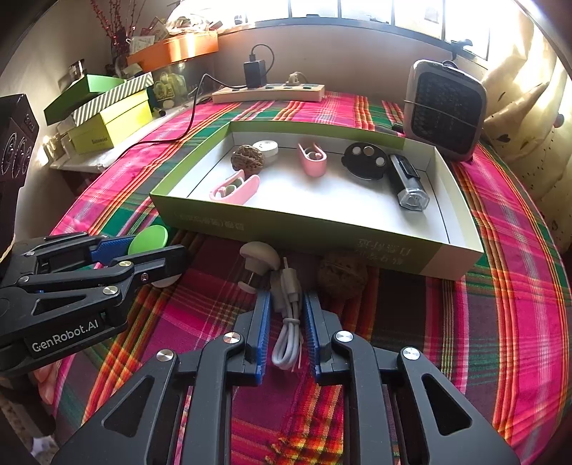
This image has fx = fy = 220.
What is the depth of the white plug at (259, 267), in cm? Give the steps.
True span ≈ 2.0 cm
Opposite edges: (245, 267), (278, 268)
Span in pixels = √((278 - 245)² + (268 - 267)²) = 33 px
Depth = focal length · true span / span in pixels = 220 · 2.0 / 33 = 13.3 cm
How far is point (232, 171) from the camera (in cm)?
21.6
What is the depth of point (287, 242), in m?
0.137
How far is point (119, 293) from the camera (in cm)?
6.8
